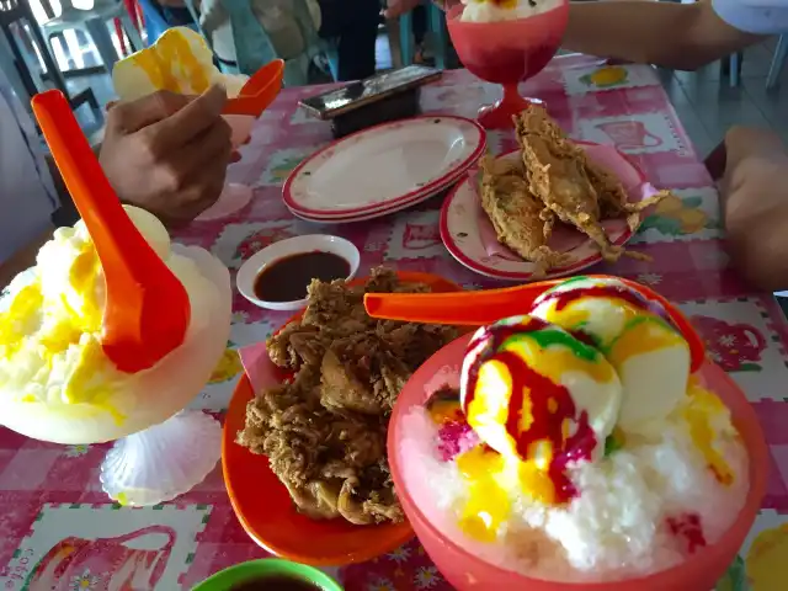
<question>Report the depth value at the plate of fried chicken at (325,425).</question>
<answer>About 0.494m</answer>
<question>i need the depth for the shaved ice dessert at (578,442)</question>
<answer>About 0.360m</answer>
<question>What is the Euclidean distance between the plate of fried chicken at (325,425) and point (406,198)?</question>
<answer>About 0.248m</answer>
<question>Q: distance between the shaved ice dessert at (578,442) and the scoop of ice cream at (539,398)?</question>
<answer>About 0.021m</answer>
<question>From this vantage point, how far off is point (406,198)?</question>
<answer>About 0.700m</answer>
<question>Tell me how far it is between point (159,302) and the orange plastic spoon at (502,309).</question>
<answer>About 0.157m</answer>
